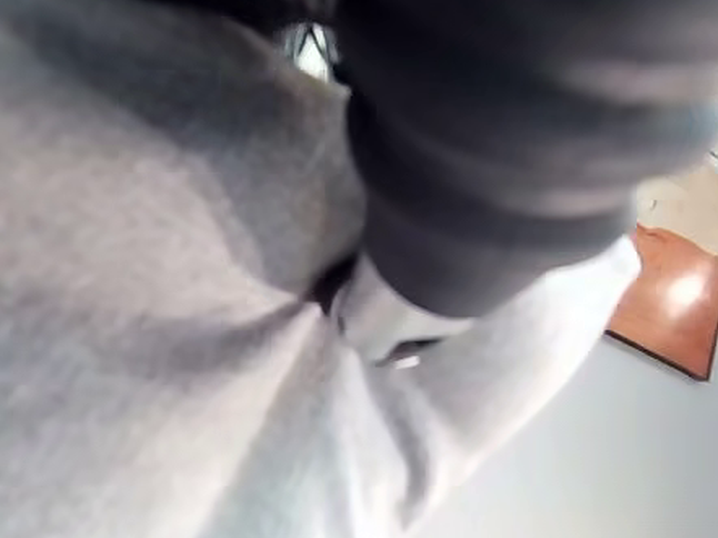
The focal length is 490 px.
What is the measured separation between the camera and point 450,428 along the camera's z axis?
101 mm

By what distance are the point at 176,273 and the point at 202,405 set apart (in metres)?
0.028

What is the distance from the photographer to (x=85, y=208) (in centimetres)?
9.0

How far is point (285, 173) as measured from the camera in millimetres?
97

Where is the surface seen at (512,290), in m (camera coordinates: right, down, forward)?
(0.022, 0.003, 0.071)

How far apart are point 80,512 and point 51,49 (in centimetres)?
8.6

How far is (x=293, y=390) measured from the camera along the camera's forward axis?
9.3cm

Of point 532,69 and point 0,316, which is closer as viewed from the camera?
point 532,69

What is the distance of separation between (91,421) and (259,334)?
0.118ft

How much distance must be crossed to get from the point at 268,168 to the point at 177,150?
19mm

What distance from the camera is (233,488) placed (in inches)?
3.50

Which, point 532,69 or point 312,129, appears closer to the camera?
point 532,69

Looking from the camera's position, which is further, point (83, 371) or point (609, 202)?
point (83, 371)

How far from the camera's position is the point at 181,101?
96 mm

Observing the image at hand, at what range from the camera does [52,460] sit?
89 mm

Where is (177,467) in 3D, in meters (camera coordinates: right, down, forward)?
(-0.037, 0.040, 0.098)

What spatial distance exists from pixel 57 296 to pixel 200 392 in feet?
0.108

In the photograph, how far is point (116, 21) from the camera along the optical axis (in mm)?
87

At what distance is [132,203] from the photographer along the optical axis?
0.307 ft

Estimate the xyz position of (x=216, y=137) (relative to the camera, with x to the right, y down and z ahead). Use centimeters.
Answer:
(-2.9, -2.7, 9.9)

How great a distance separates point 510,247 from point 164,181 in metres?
0.069
